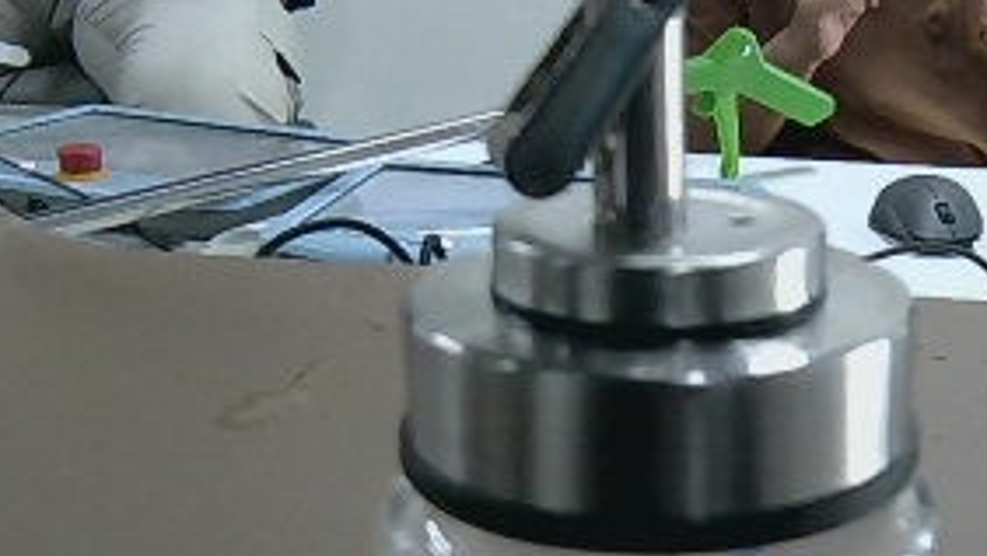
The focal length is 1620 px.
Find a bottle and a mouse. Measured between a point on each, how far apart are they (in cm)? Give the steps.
Bottle: at (663, 536), depth ≈ 14.4 cm
Mouse: at (918, 211), depth ≈ 114.4 cm
Difference in the image plane ≈ 23.4 cm
Depth difference = 114.4 - 14.4 = 100.0 cm
Straight-line distance = √(difference in the image plane² + depth difference²) = √(23.4² + 100.0²) = 102.7 cm
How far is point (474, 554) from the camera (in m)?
0.15
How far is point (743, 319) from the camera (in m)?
0.15
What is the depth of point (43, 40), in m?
1.68
